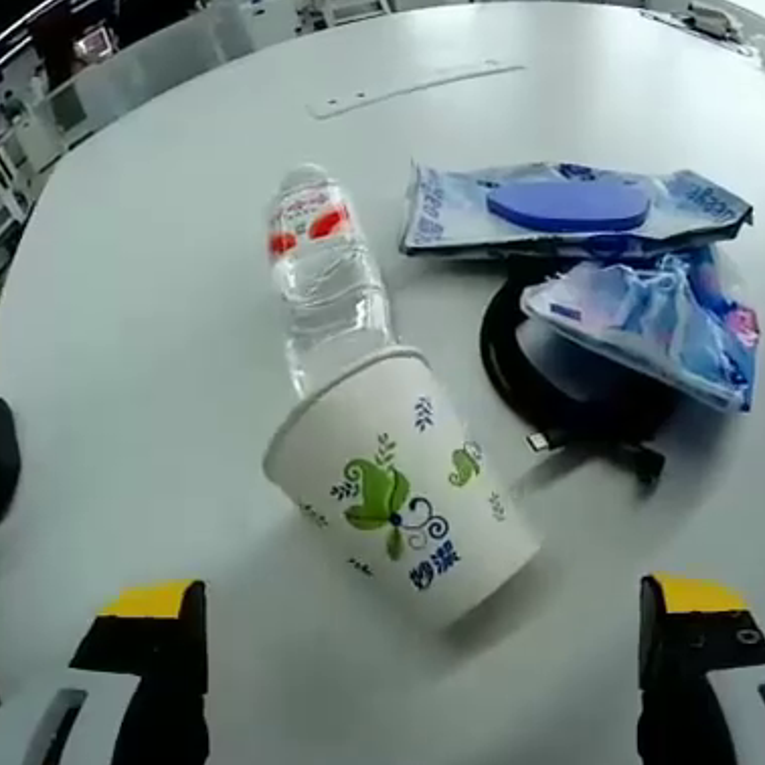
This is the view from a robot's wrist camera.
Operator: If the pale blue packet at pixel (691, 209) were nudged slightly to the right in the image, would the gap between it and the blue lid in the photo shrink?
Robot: no
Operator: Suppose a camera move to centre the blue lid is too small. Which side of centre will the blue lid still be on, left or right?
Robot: right
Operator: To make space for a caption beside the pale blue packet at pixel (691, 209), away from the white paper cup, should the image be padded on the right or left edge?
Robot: right
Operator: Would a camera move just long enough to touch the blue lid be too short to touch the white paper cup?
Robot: no
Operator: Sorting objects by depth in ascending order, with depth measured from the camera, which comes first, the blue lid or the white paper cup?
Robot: the white paper cup
